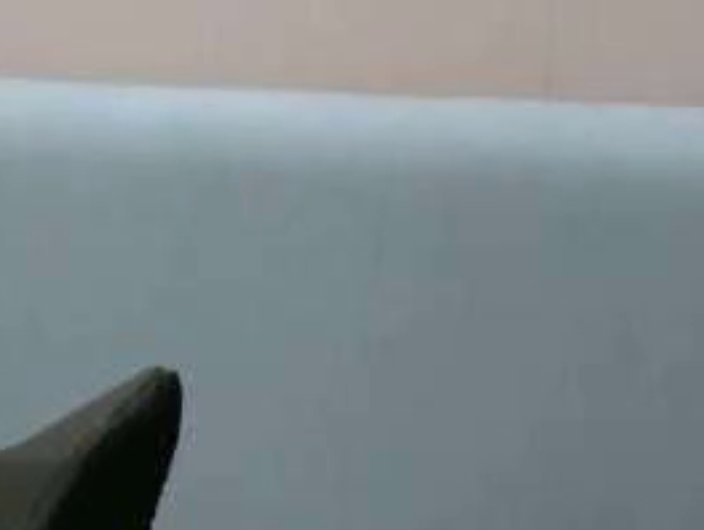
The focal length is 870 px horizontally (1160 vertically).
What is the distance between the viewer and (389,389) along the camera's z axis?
2.399 feet

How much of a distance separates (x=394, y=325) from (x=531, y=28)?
25.5 cm

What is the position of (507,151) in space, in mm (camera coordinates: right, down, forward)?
(125, -67, 702)

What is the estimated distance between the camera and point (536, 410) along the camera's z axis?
27.95 inches

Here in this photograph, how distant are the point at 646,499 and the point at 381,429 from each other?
22.9cm

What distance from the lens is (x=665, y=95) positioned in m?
0.800

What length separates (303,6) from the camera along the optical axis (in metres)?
0.847

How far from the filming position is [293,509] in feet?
2.488

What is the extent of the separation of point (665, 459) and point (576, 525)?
0.280ft

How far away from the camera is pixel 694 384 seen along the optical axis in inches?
26.95

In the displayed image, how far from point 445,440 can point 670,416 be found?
18.8cm

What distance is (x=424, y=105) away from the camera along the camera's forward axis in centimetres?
73.0

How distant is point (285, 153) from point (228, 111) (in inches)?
2.32

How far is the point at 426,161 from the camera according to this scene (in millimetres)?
712

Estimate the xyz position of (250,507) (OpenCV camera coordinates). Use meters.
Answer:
(-0.088, 0.160, 0.765)

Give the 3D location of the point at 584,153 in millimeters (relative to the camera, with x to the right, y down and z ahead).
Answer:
(186, -66, 691)

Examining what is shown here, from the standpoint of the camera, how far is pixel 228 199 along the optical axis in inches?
29.17

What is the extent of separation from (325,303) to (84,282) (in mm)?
207
